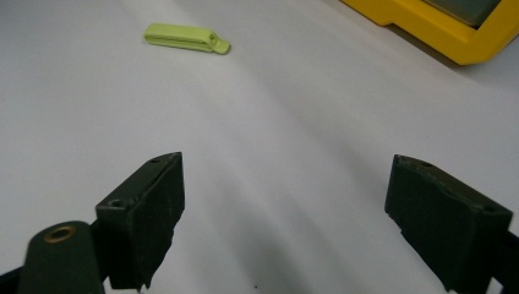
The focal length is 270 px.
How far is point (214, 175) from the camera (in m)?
0.151
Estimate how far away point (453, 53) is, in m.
0.184
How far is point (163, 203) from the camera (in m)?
0.074
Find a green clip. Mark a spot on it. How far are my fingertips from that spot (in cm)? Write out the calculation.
Where the fingertips would meet: pixel (280, 162), depth ≈ 11.2 cm
Green clip: pixel (186, 37), depth ≈ 19.5 cm
Ahead = object depth − fingertip depth = 19.5 − 11.2 = 8.3 cm
Right of the fingertips ≈ -6.2 cm
Down from the fingertips ≈ -8.7 cm
Total distance = √(ahead² + right² + down²) = √(8.3² + (-6.2)² + (-8.7)²) = 13.5 cm
